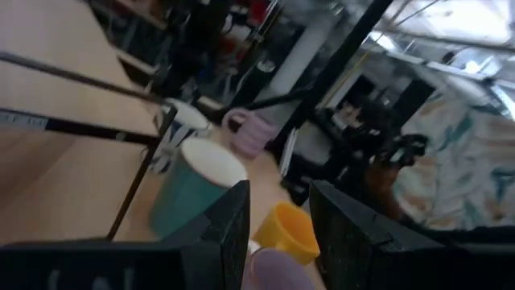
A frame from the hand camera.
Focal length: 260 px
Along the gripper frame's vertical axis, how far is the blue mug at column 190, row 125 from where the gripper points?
4.7 cm down
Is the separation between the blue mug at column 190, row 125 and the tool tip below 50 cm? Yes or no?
yes
